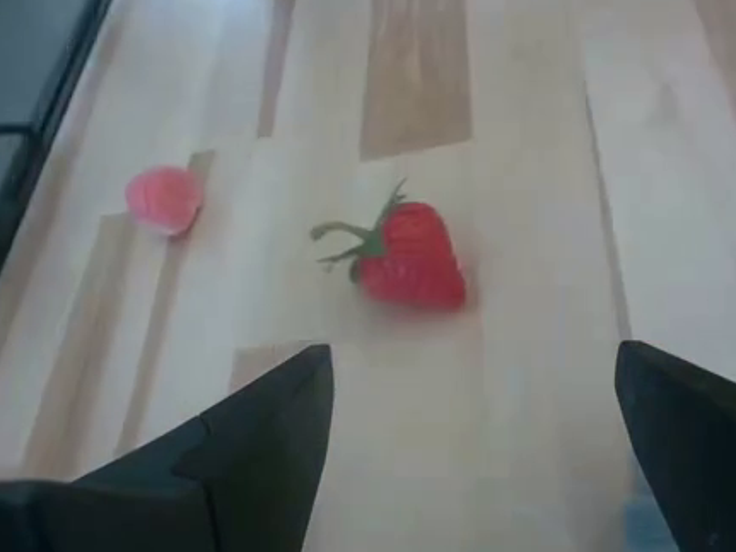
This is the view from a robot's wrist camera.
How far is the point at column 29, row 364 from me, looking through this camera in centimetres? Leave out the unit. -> 24.5
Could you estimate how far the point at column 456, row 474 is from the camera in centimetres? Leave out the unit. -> 15.7
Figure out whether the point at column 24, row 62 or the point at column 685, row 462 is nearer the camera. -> point at column 685, row 462
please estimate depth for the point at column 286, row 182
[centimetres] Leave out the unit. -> 23.5
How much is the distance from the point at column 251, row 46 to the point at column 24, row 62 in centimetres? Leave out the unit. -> 17.9
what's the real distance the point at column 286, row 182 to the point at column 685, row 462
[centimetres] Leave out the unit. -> 18.9
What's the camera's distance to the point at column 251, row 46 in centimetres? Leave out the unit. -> 28.7
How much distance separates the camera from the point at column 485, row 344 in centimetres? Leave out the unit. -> 17.0
